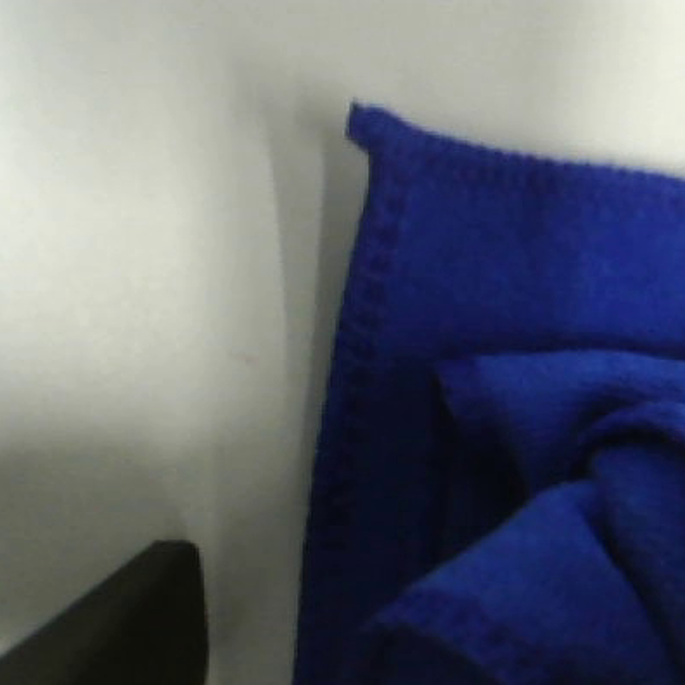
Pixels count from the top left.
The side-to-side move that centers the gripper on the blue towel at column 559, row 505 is 1.3 centimeters right.
